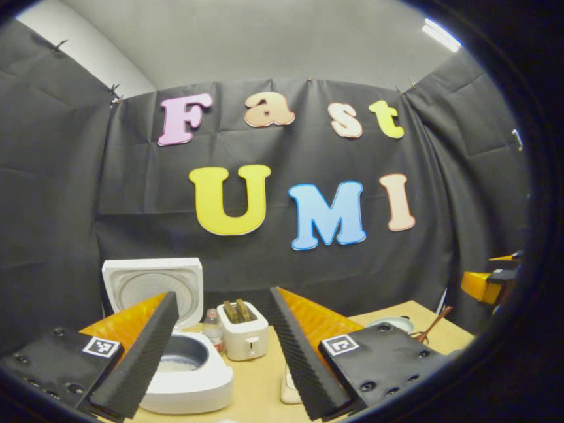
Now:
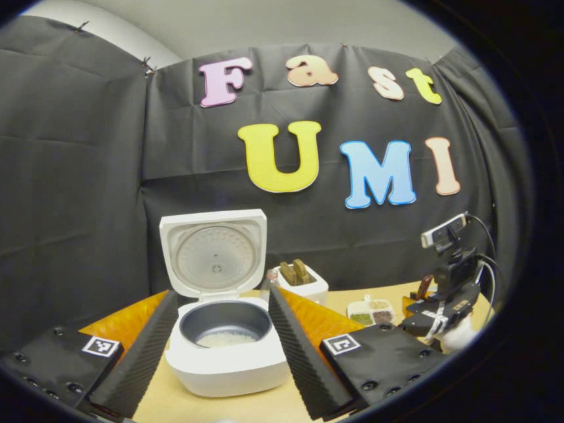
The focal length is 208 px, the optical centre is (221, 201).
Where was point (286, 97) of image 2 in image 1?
[240, 138]
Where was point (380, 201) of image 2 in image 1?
[327, 242]
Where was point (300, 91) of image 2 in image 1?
[255, 132]
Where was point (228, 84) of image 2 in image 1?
[186, 122]
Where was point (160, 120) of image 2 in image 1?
[118, 155]
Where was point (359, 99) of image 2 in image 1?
[315, 138]
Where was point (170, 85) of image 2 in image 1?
[132, 118]
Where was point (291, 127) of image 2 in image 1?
[241, 171]
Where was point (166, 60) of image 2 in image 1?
[134, 89]
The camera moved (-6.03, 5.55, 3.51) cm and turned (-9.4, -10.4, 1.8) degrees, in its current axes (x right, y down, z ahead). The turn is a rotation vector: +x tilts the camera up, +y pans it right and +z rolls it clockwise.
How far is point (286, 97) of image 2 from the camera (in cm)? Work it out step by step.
In image 1: (240, 138)
Lens distortion: too large to triangulate
Depth ≈ 84.8 cm
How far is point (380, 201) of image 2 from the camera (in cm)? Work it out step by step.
In image 1: (327, 242)
Lens distortion: too large to triangulate
Depth ≈ 70.3 cm
